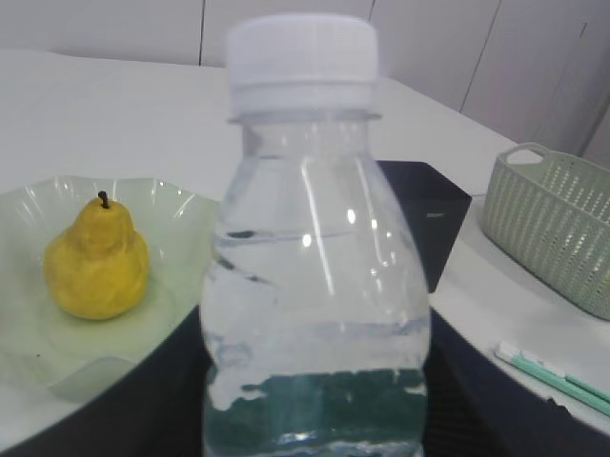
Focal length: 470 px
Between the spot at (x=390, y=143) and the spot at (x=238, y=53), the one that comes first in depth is the spot at (x=238, y=53).
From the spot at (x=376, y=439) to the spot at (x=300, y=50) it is 7.6 centimeters.
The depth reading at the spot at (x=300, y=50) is 9.2 centimeters.
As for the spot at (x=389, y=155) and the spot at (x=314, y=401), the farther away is the spot at (x=389, y=155).
